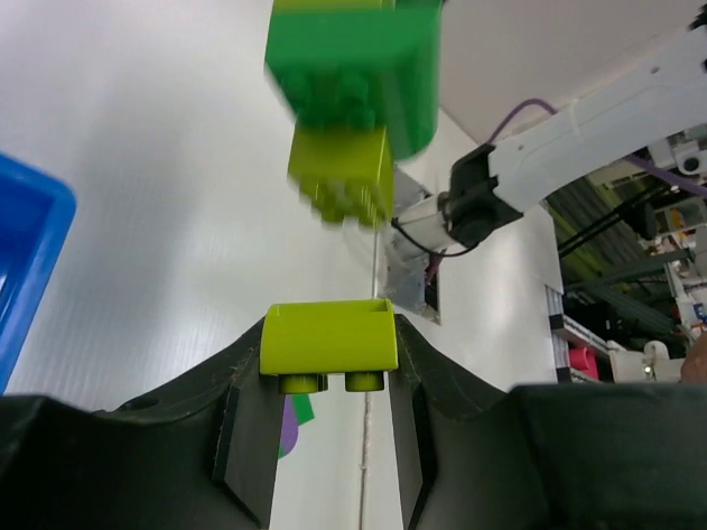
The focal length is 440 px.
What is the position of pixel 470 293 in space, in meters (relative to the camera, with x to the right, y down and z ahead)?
(0.178, 0.043, 0.669)

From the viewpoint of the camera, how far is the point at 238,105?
44.6 cm

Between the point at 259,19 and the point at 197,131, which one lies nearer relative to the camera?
the point at 197,131

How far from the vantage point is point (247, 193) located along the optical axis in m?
0.42

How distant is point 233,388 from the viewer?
8.4 centimetres

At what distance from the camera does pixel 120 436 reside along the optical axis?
0.04 meters

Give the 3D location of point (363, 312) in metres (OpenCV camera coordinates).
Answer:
(0.003, 0.012, 0.112)

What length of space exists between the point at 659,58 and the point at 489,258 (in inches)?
17.11

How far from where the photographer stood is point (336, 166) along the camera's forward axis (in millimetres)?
143

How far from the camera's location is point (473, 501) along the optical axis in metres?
0.05

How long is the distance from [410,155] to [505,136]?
708mm

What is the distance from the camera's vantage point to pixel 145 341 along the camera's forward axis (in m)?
0.32

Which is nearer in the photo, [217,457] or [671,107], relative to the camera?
[217,457]

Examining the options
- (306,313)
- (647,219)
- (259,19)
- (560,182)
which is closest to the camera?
(306,313)

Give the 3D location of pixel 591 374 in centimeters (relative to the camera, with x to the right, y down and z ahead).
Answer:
(50.3, 23.3, 91.7)

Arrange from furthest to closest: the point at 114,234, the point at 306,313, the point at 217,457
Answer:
the point at 114,234
the point at 306,313
the point at 217,457

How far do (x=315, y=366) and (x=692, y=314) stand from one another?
9.644 ft

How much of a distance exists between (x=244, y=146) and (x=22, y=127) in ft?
0.60

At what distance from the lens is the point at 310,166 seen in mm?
145

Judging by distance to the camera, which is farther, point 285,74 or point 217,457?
point 285,74

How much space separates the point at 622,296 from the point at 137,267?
3.12 meters

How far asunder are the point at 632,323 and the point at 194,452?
3166 mm

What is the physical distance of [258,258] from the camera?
1.353 ft
